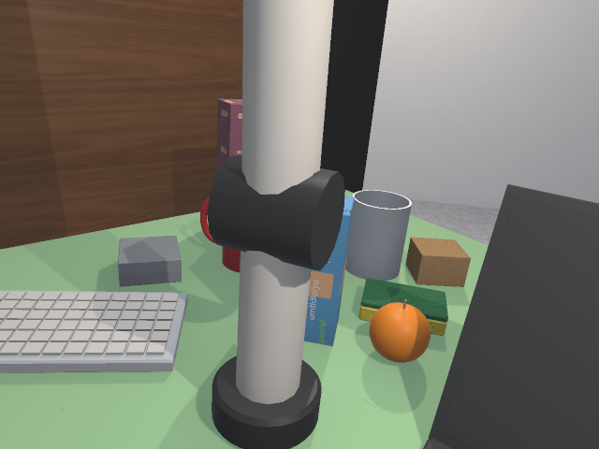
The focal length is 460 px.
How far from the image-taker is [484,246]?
80.9cm

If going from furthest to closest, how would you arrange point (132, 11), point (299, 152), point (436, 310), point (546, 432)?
point (132, 11) → point (436, 310) → point (546, 432) → point (299, 152)

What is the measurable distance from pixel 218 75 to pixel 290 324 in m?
0.837

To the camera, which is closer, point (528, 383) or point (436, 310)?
point (528, 383)

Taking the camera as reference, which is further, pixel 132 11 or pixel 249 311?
pixel 132 11

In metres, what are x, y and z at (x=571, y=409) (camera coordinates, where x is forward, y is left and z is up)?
(0.337, -0.199, -0.136)

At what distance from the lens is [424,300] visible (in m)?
0.565

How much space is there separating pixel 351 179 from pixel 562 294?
1.690 metres

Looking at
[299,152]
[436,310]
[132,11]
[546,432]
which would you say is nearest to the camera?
[299,152]

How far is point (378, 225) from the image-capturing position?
62.6cm

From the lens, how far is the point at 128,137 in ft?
3.161

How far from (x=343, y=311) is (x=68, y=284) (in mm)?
348

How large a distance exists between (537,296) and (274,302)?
0.665ft

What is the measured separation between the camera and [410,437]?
39.7 centimetres

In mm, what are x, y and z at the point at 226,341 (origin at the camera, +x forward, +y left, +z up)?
(499, 80, -128)

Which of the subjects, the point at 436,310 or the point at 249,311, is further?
the point at 436,310

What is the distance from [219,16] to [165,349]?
0.799m

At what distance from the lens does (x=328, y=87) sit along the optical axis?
174.8 centimetres

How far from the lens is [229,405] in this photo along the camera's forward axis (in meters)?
0.367

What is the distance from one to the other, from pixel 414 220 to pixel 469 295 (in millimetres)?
285

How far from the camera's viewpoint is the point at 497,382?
1.188ft

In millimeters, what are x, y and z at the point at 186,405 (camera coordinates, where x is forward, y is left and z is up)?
(410, 101, -162)

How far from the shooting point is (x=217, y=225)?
12.68 inches
